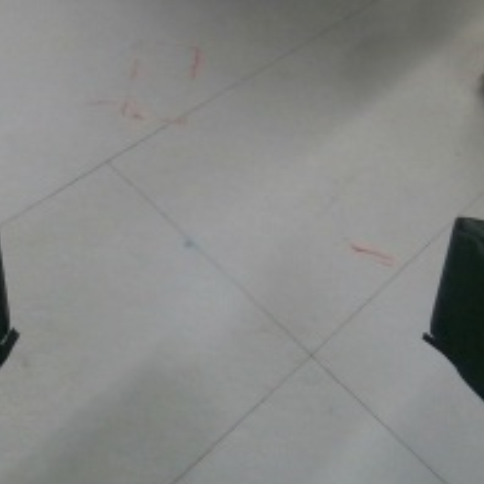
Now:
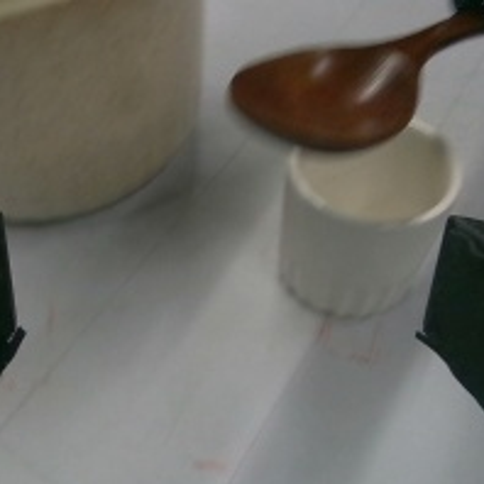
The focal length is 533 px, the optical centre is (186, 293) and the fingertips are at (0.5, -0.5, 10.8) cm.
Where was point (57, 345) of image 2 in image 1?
[197, 93]
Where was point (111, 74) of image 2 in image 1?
out of view
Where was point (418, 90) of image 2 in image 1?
out of view
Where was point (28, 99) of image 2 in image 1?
out of view
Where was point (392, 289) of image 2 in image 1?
out of view
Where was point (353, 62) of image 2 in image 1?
out of view
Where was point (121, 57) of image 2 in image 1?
out of view
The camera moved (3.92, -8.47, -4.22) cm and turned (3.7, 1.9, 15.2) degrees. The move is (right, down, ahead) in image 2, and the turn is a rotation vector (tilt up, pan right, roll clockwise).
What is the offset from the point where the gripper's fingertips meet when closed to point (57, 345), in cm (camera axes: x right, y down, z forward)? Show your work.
In image 1: (197, 93)
Lens distortion: small
Without the rotation = (197, 93) rotated by (-3.7, -1.9, -15.2) degrees = (132, 137)
Disparity in y = 137 − 345 = -208 px
Pixels from centre = 137 − 293 = -156 px
Depth = (focal length × move down − pixels from centre × move ahead) / disparity = (533 × (-8.47) − (-156) × (-4.22)) / (-208) = (-4514.51 − 658.32) / (-208) = -5172.83 / (-208) = 24.9 cm
Right of the camera = (x − centre x) × depth / focal length = (57 − 186) × 24.9 / 533 = -6.0 cm
Down from the camera = (y − centre y) × depth / focal length = (345 − 293) × 24.9 / 533 = 2.4 cm
From the fingertips = (right, down, depth) − fingertips = (-6.0, 2.4, 24.9) − (0.5, -0.5, 10.8) = (-6.5, 2.9, 14.1) cm
Is that point where the fingertips would close? no
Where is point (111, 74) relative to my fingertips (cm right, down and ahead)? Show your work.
In image 1: out of view, so can't triangulate
Estimated depth ≈ 20.9 cm
Right of the camera = (x − centre x) × depth / focal length = (111 − 186) × 20.9 / 533 = -2.9 cm
Down from the camera = (y − centre y) × depth / focal length = (74 − 293) × 20.9 / 533 = -8.6 cm
From the fingertips = (right, down, depth) − fingertips = (-2.9, -8.6, 20.9) − (0.5, -0.5, 10.8) = (-3.4, -8.1, 10.1) cm
Is that point where the fingertips would close? no
